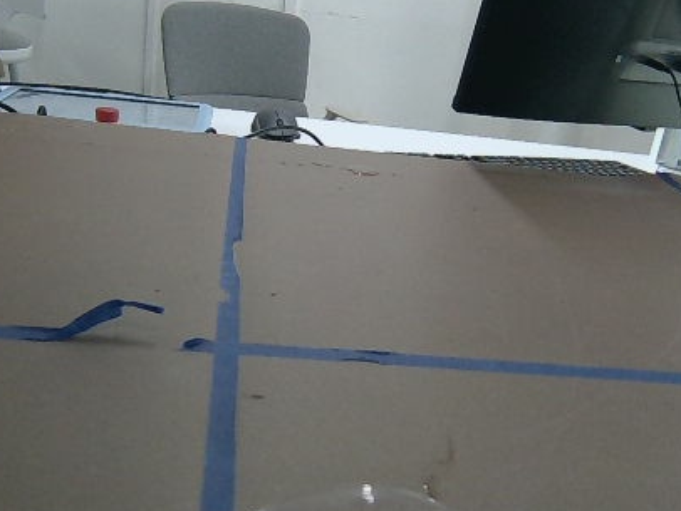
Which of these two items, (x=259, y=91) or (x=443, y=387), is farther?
(x=259, y=91)

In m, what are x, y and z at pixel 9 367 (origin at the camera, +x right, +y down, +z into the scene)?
(-0.122, 0.041, 0.284)

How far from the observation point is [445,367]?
1.089 feet

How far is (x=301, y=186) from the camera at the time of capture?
57.0 centimetres

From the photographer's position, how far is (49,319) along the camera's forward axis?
32.3 centimetres

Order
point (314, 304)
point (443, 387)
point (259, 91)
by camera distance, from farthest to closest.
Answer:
point (259, 91)
point (314, 304)
point (443, 387)

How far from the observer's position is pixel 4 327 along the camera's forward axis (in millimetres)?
312

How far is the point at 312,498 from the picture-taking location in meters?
0.237

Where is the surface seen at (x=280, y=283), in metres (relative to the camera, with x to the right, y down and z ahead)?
(-0.030, 0.014, 0.392)

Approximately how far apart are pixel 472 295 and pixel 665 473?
0.503 feet

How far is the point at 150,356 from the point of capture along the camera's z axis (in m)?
0.306

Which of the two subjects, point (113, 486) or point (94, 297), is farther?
point (94, 297)

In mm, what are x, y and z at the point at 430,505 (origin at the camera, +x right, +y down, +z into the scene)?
(28, 78, 240)

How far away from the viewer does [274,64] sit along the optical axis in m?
2.209

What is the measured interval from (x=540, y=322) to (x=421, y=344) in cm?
7.7

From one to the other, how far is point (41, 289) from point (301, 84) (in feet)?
6.555

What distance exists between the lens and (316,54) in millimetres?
2562

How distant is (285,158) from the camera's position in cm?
64.3

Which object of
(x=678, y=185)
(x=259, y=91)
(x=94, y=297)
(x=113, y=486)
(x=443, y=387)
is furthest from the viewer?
(x=259, y=91)

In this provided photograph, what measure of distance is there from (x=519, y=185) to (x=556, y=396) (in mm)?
370

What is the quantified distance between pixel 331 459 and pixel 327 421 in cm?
2.3

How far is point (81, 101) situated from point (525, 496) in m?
0.997

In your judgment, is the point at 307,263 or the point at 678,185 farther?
the point at 678,185
